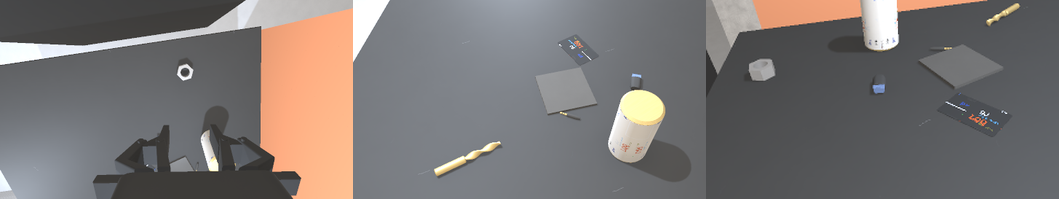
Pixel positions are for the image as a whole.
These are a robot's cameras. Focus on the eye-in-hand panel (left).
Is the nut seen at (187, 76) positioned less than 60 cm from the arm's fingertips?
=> yes
